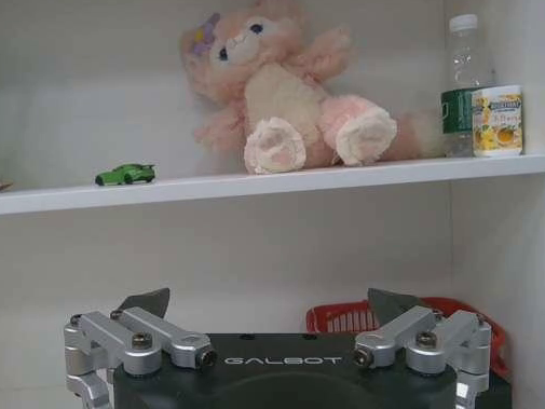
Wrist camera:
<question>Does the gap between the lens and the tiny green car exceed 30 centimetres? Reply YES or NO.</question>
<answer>YES.</answer>
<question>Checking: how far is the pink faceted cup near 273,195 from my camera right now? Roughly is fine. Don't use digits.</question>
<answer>Not in the image.</answer>
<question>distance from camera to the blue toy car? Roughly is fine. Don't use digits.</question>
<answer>Not visible.</answer>
